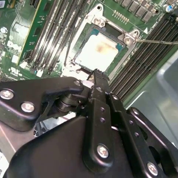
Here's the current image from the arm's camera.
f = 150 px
Query: distance from camera to point column 173, row 138? No need to be exact.
Result: 15 cm
Query: Report the depth difference of point column 4, row 7 with respect to point column 4, row 88. No need to be exact.
Result: 8 cm
Query: Which is closer to the camera if you compare point column 72, row 149 and point column 117, row 39?
Result: point column 72, row 149
Query: Can you tell how far the socketed cpu at column 99, row 51 is from the camera? No need to be exact.
Result: 19 cm
Query: I want to know how far point column 42, row 67 is from the camera. No need to be exact.
Result: 20 cm
